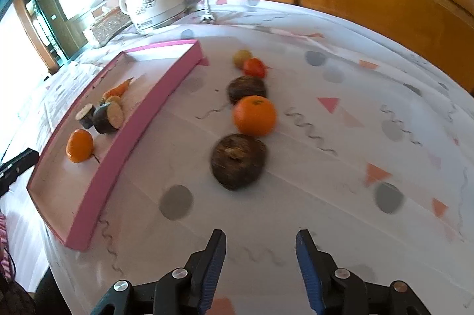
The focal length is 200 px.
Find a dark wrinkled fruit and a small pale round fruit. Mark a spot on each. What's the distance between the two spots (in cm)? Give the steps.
Dark wrinkled fruit: at (240, 156), depth: about 15.0 cm
Small pale round fruit: at (241, 55), depth: about 22.0 cm
Offset in the image plane: about 14.0 cm
Depth offset = 22.0 - 15.0 = 7.0 cm
Distance = sqrt(offset in the image plane^2 + depth offset^2) = sqrt(14.0^2 + 7.0^2) = 15.7 cm
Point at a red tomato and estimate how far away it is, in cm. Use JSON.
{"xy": [252, 67], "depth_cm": 20.6}
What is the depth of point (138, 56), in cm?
26.3
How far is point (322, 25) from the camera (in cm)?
26.2
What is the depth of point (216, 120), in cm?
19.8
